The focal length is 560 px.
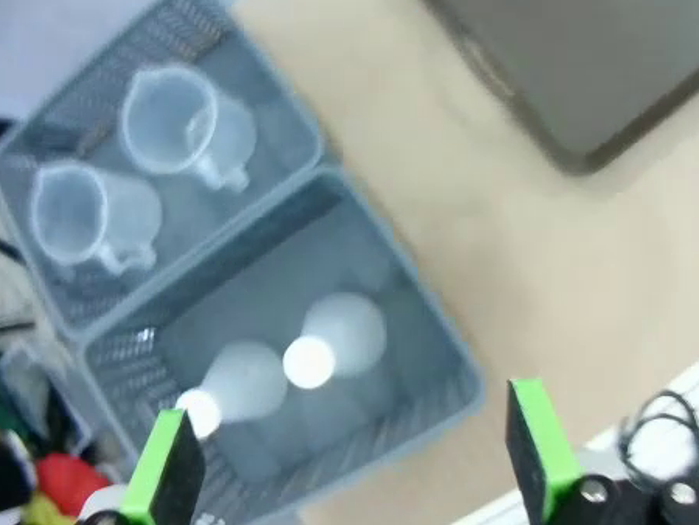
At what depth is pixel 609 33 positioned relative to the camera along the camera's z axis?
49.7 cm

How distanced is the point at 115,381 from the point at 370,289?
265 millimetres

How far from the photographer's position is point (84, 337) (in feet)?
1.554

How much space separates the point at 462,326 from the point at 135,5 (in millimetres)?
1581

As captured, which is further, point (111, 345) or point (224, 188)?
point (224, 188)

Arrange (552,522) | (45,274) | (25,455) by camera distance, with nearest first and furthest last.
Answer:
(552,522) < (45,274) < (25,455)

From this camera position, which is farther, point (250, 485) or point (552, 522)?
point (250, 485)

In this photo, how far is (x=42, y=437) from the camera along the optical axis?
1.487 m

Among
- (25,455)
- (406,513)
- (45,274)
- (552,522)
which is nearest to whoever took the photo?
(552,522)

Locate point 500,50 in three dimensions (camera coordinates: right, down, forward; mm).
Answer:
(153, -208, 521)

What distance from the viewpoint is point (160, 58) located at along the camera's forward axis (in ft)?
1.750

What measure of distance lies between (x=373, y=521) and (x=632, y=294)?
0.355 m

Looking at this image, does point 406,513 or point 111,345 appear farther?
point 406,513

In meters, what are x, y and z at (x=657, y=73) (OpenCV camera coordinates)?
(0.314, -0.185, 0.488)

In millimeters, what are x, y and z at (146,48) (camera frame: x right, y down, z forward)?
(-197, -212, 505)

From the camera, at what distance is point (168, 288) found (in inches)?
18.57

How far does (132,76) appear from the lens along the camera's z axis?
53.4 cm

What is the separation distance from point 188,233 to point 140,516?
513 millimetres

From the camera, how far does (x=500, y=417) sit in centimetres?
53.7

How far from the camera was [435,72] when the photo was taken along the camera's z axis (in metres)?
0.539

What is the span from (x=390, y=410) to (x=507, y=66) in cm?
36.0

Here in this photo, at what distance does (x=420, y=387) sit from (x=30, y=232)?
0.422 meters

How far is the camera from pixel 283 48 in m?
0.568
